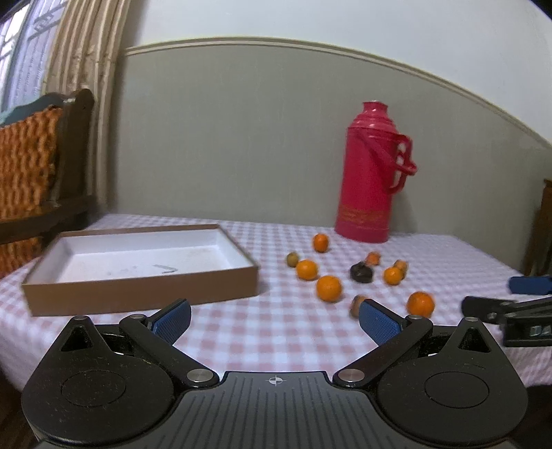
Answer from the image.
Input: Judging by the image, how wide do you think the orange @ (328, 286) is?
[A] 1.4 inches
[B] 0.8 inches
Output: [A] 1.4 inches
